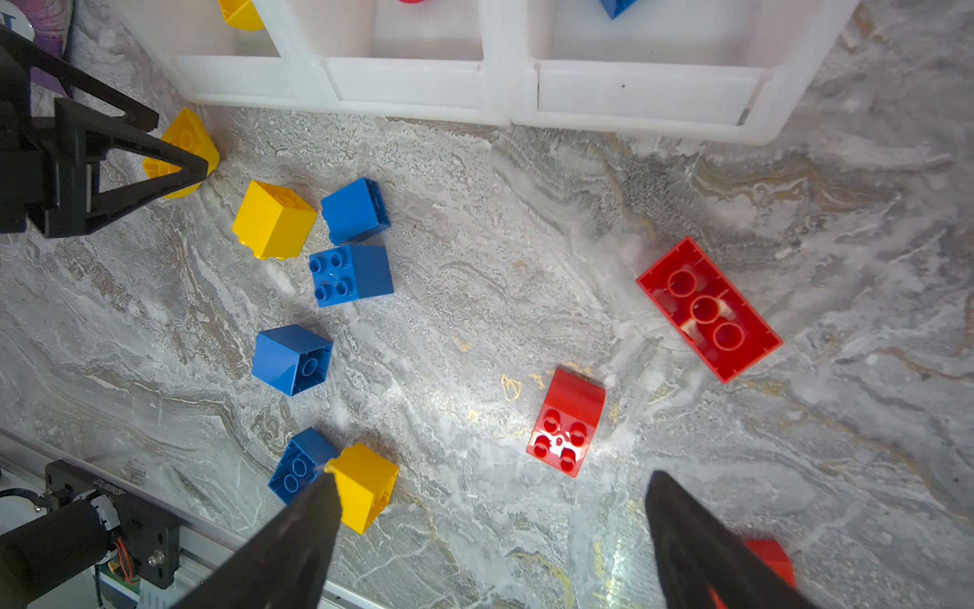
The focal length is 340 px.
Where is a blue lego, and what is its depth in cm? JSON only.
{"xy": [292, 353], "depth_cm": 23.6}
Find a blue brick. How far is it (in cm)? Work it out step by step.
Location: (353, 210)
Edges: (326, 221), (383, 202)
Size in the image = sqrt((383 - 326)^2 + (221 - 202)^2) = 60 px
True size: about 4.2 cm
Depth = focal length * true size / size in the image = 340 * 4.2 / 60 = 23.8 cm
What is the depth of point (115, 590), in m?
0.385
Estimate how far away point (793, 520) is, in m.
0.185
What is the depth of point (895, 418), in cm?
16.8
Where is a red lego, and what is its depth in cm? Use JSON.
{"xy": [701, 303], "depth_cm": 17.1}
